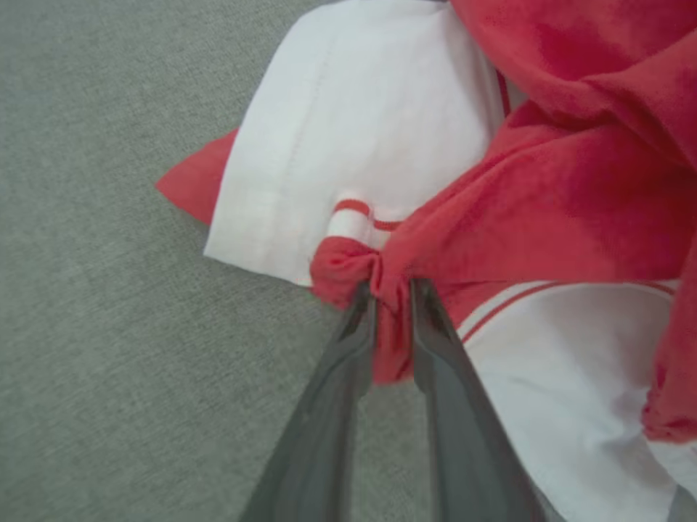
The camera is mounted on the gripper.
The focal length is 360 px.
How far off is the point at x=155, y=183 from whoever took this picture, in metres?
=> 0.125 m
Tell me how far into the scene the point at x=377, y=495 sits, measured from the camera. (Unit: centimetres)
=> 10.3 cm
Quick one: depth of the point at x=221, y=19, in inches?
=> 5.9 in
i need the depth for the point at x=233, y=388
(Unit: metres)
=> 0.108 m
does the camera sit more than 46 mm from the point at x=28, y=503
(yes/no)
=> Yes
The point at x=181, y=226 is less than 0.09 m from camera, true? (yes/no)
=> No
